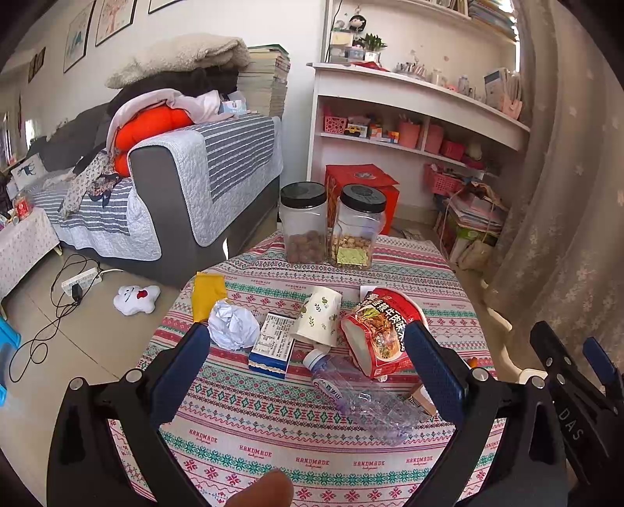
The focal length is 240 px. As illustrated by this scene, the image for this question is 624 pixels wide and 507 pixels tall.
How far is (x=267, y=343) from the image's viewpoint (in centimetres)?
33.8

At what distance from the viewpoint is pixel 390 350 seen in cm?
26.1

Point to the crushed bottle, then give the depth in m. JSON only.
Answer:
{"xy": [362, 394], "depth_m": 0.294}

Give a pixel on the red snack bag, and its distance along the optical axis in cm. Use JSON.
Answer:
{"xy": [382, 332], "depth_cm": 26.8}

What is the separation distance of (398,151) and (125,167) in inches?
49.15

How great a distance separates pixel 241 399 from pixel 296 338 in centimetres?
12.0

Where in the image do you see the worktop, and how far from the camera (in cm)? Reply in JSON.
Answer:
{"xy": [273, 441], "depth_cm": 23.4}

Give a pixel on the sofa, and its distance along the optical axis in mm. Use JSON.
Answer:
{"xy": [202, 176], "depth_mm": 547}

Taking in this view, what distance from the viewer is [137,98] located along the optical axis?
493 mm

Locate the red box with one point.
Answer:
(389,209)

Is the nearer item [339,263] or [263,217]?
[339,263]

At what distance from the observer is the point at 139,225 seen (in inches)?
22.22

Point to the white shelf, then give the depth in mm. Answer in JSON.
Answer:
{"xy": [413, 98], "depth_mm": 638}

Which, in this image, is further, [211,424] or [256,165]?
[256,165]

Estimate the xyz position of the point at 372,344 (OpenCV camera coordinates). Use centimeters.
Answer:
(7.6, 10.1, 26.1)

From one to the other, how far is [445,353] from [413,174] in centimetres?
132.9

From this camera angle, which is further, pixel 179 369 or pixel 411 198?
pixel 411 198

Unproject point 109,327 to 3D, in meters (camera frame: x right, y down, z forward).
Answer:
(-0.670, 0.234, 0.582)

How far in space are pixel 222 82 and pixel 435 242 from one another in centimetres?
123.8

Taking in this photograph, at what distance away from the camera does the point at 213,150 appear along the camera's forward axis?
56.3 cm

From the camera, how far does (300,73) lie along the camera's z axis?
931 millimetres

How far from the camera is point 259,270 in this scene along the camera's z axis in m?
0.51

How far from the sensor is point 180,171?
46.0 centimetres
